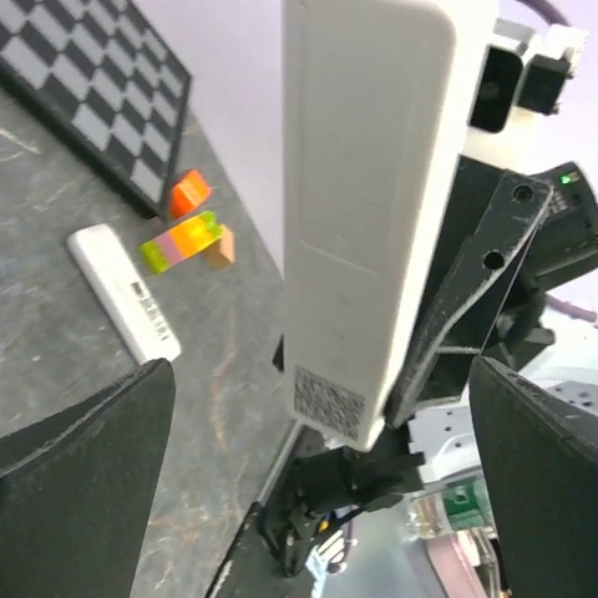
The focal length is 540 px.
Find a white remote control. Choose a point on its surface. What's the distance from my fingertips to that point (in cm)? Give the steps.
Where the fingertips would meet: at (319, 368), depth ≈ 14.9 cm
White remote control: at (95, 246), depth ≈ 43.8 cm
Forward = object depth − fingertip depth = 43.8 − 14.9 = 28.9 cm
Right of the fingertips ≈ -18.7 cm
Down from the fingertips ≈ -6.3 cm
Distance = √(forward² + right² + down²) = √(28.9² + (-18.7)² + (-6.3)²) = 35.0 cm
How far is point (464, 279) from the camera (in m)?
0.205
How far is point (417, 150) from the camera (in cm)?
11.0
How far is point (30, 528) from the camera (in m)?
0.075
